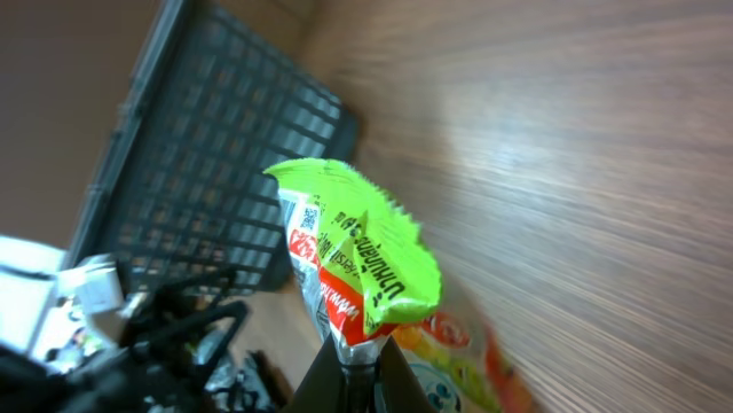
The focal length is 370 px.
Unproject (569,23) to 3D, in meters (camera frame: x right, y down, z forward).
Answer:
(0.192, -0.169, 0.343)

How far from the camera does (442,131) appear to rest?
1.399ft

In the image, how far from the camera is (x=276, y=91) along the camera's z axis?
0.462m

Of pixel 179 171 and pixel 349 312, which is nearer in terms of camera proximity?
pixel 349 312

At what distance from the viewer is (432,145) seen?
0.432 meters

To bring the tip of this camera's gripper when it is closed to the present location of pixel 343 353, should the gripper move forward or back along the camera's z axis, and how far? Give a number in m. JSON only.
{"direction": "back", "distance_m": 0.022}

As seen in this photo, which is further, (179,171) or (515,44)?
(179,171)

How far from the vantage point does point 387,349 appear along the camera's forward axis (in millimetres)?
76

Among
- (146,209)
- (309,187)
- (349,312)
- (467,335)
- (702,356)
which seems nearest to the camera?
(349,312)

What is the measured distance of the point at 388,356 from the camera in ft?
0.242

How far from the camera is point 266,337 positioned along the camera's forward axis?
22.90 inches

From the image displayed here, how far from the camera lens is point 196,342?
11.84 inches

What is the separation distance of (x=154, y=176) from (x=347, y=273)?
40.4 centimetres

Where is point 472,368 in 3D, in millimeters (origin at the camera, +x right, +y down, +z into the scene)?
(88, 132, 298)

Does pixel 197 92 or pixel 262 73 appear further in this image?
pixel 262 73

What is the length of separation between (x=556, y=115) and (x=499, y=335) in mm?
196

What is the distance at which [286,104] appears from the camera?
1.562ft

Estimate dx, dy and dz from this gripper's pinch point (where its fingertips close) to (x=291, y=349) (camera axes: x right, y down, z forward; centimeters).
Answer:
(-10.0, 16.7, 42.6)

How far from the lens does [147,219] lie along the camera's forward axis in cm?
43.0

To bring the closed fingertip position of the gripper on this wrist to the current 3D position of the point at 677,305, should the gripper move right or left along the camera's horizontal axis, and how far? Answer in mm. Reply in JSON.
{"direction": "right", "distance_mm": 193}

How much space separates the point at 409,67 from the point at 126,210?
1.299 ft

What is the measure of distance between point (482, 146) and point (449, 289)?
5.78 inches

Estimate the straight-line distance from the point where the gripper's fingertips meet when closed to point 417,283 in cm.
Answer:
2.6

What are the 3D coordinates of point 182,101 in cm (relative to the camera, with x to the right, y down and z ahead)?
(-19.6, -11.2, 40.2)

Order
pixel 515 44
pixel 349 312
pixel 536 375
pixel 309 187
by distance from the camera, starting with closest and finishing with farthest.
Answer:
pixel 349 312, pixel 309 187, pixel 536 375, pixel 515 44

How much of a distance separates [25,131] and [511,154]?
831 mm

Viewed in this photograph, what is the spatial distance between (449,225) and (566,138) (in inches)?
5.17
